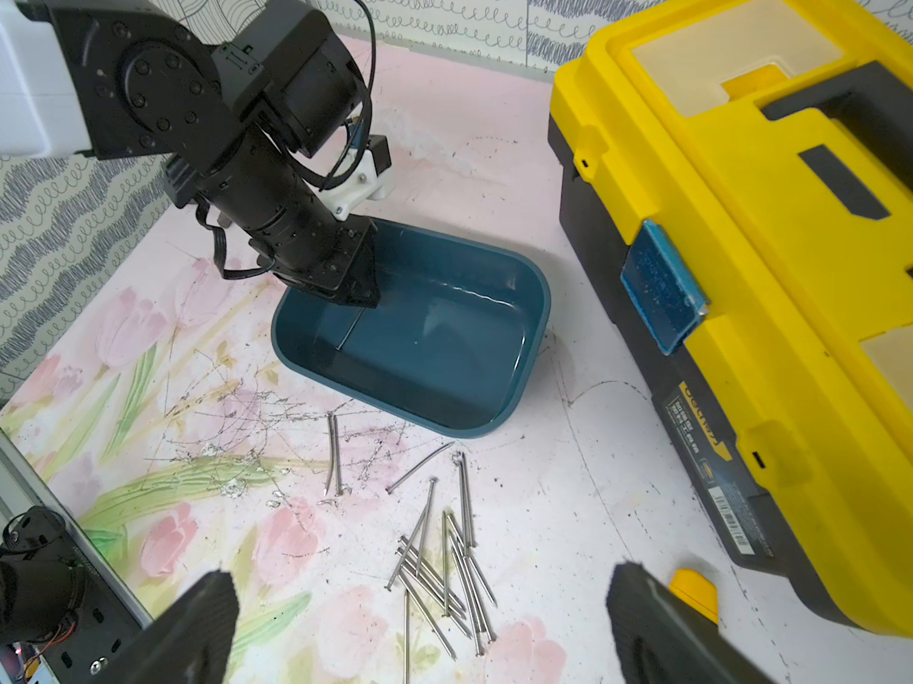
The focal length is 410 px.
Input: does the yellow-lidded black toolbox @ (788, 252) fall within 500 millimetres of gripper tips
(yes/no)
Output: yes
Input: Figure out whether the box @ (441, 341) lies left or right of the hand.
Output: The box @ (441, 341)? right.
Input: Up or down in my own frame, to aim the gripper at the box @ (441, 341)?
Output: It's down in the gripper's frame.
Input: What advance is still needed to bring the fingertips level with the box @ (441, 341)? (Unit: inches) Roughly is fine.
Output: I'd say 13 inches.
